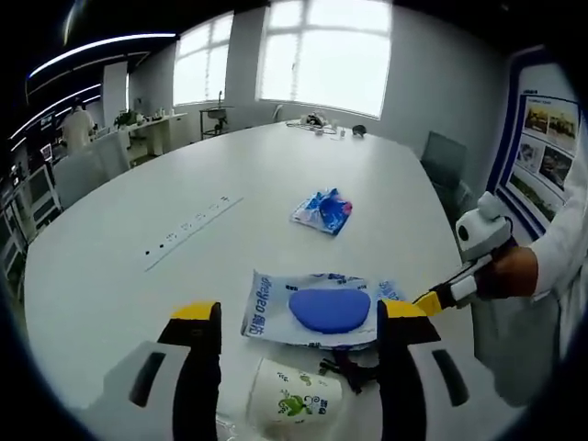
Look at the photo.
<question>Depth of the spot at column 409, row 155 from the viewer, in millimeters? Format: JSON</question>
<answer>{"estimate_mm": 1177}</answer>
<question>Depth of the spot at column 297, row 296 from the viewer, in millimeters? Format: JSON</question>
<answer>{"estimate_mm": 247}</answer>
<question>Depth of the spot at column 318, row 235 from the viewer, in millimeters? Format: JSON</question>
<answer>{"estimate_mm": 381}</answer>
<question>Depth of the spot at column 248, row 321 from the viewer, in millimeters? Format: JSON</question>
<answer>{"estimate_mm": 197}</answer>
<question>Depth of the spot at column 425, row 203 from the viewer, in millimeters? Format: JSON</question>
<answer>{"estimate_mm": 569}</answer>
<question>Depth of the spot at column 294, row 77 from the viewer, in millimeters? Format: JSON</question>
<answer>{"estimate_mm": 2083}</answer>
